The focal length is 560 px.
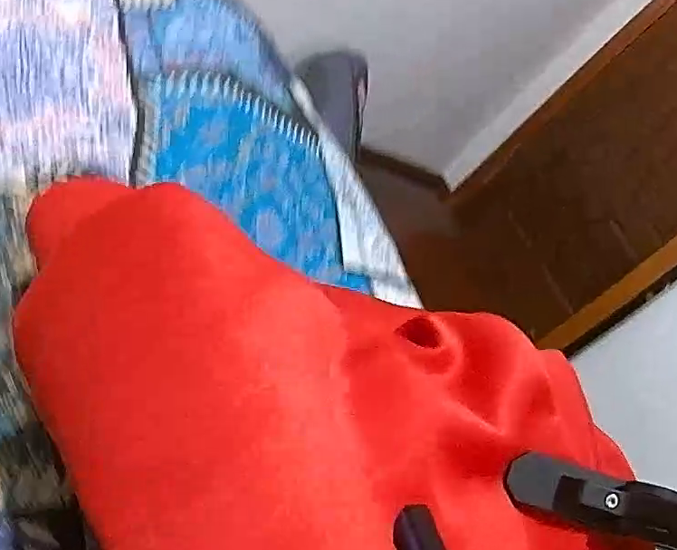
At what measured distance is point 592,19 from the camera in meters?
1.803

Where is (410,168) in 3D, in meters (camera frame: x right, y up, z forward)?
(0.285, 0.424, 2.169)

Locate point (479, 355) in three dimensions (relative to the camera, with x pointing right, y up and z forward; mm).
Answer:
(43, -23, 164)

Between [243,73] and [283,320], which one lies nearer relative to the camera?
[283,320]

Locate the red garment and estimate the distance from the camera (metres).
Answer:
(256, 433), 0.096 metres

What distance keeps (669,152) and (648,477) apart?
1111 mm

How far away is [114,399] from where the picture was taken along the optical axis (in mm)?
101

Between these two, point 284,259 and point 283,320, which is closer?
point 283,320

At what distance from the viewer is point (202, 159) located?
417 millimetres

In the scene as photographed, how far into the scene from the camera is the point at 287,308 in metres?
0.126

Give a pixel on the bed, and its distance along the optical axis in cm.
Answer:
(202, 98), 43.7 cm

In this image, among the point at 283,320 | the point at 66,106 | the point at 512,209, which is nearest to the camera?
the point at 283,320

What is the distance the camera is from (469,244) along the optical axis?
2.174 m

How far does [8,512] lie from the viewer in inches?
6.71

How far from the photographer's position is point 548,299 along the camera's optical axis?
1862 mm

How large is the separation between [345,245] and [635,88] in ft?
5.628

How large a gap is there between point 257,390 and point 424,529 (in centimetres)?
4.3

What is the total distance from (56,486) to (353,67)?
1450 millimetres

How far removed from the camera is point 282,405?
102mm
